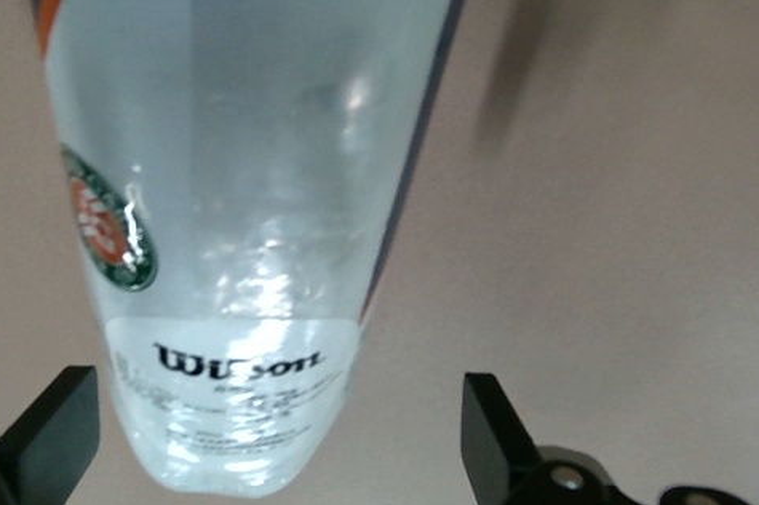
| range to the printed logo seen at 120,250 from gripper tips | 76 millimeters |
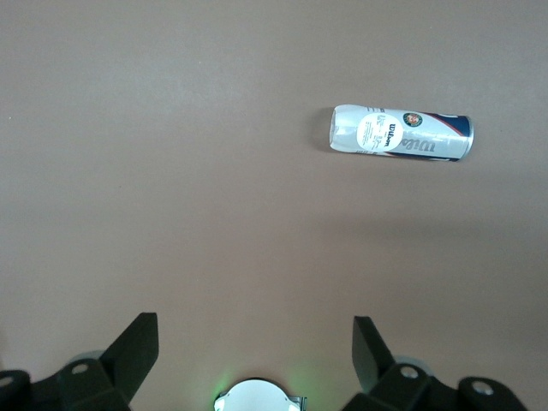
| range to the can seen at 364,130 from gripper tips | 415 millimeters |
